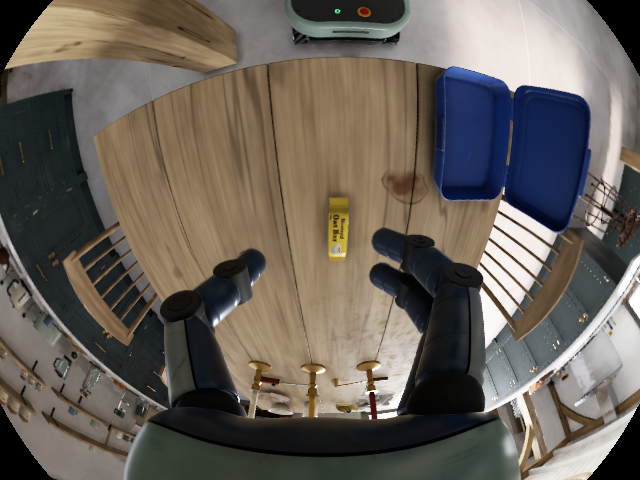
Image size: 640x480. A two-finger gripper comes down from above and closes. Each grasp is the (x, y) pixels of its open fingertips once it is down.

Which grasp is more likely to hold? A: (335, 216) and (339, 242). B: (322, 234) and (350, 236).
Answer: B

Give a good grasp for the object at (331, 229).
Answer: [[322, 230], [352, 230]]

